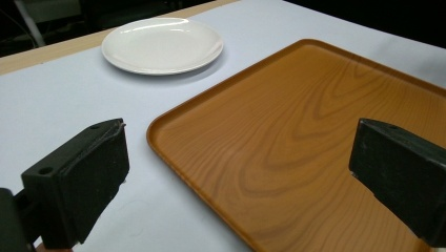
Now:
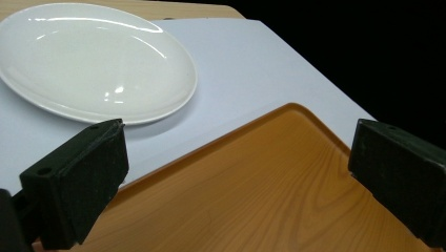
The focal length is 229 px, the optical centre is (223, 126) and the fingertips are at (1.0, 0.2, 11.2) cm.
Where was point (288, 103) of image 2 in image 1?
[300, 40]
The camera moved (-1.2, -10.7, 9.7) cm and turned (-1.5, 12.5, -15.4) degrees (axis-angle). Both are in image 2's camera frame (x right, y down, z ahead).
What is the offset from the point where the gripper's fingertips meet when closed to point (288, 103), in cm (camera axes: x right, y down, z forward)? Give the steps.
Same point in image 1: (300, 40)
Lens distortion: small
Corrected for the turn = (300, 40) rotated by (1.5, -12.5, 15.4) degrees = (268, 54)
Shift in y = 54 - 103 = -49 px
Pixels from centre = 54 - 126 = -72 px
Depth = (focal length × move down - pixels from centre × move ahead) / shift = (229 × (-10.7) - (-72) × 9.7) / (-49) = (-2450.3 - (-698.4)) / (-49) = -1751.9 / (-49) = 35.8 cm
Right of the camera = (x - centre x) × depth / focal length = (288 - 223) × 35.8 / 229 = 10.2 cm
Down from the camera = (y - centre y) × depth / focal length = (103 - 126) × 35.8 / 229 = -3.6 cm
Offset = (right, down, depth) - fingertips = (10.2, -3.6, 35.8) - (1.0, 0.2, 11.2) = (9.2, -3.8, 24.6) cm
Between the fingers? no
